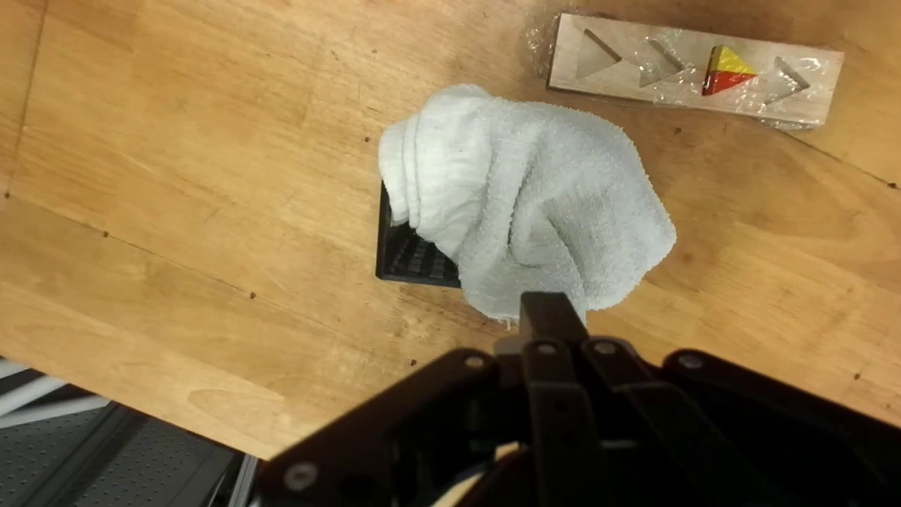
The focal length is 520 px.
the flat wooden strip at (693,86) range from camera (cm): 39.2
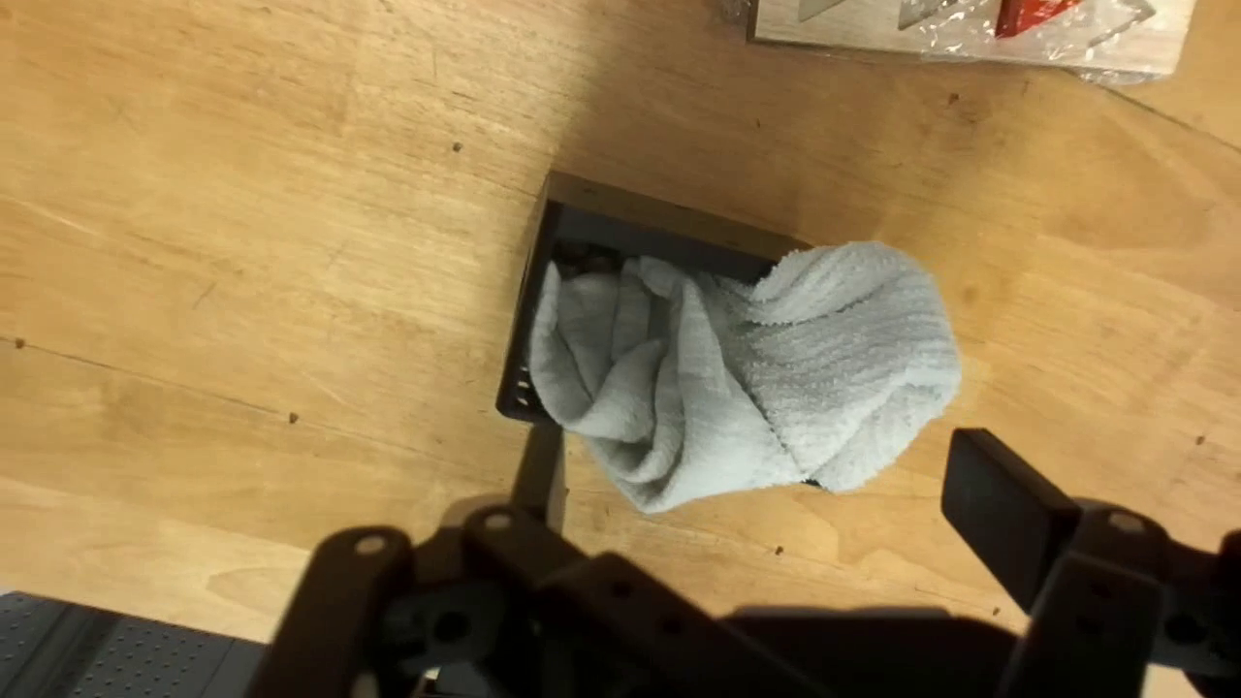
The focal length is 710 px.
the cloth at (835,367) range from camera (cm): 23.6
